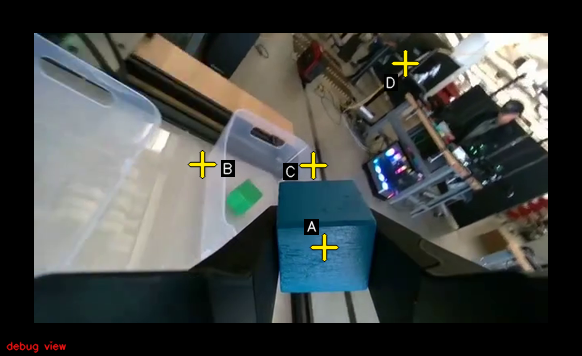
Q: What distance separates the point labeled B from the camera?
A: ~13.8 in
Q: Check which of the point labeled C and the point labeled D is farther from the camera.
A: the point labeled D
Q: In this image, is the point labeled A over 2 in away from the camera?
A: yes
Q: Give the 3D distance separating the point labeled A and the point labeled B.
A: ~11.8 in
